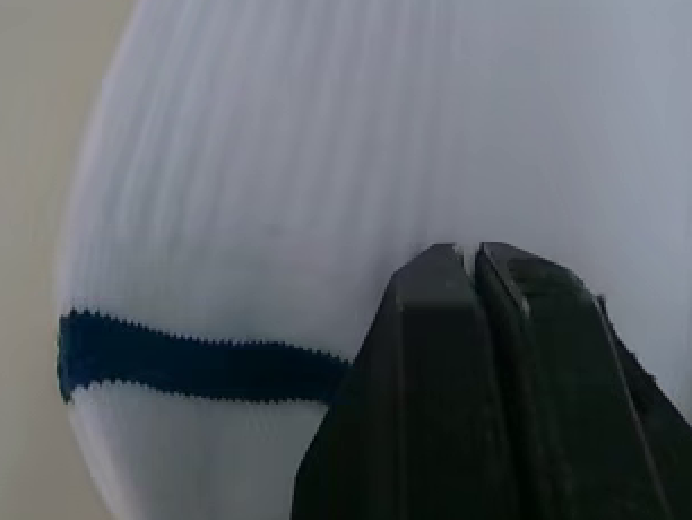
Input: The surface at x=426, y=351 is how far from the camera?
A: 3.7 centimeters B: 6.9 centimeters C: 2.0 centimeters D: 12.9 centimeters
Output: B
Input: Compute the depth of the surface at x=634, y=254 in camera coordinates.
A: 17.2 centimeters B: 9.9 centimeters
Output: B
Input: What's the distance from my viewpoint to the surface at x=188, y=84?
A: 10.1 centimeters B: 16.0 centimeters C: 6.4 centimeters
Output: A
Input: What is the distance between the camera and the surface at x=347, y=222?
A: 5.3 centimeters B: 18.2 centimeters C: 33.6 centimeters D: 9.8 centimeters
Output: D
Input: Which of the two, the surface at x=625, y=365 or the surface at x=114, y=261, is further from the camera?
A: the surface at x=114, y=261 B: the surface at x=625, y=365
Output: A
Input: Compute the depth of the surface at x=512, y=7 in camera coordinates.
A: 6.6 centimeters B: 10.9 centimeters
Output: B
